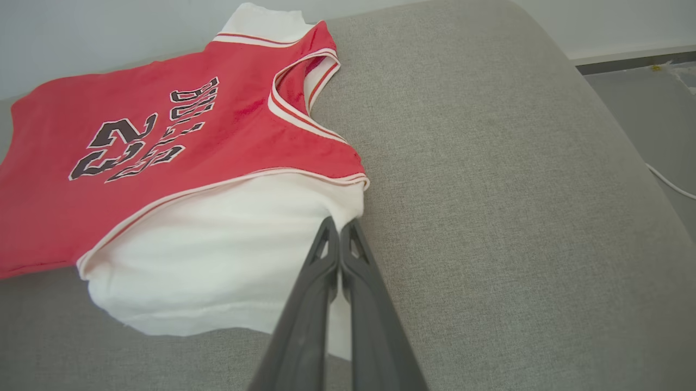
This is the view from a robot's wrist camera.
Measure how far the surface at [416, 271] and the surface at [497, 124] are from each other.
=> 164 mm
Tell me how far into the scene the surface at [61, 306] sits, measured from the camera.
=> 222 mm
How far away from the viewer does the surface at [497, 124] sit?
=> 252 mm
In the actual world, the surface at [78, 237] is how far from the surface at [61, 306]?
=> 71 mm
How far from the surface at [532, 278] is the surface at [458, 251]?
=> 57 mm
the depth at the surface at [540, 193]?
=> 222 mm
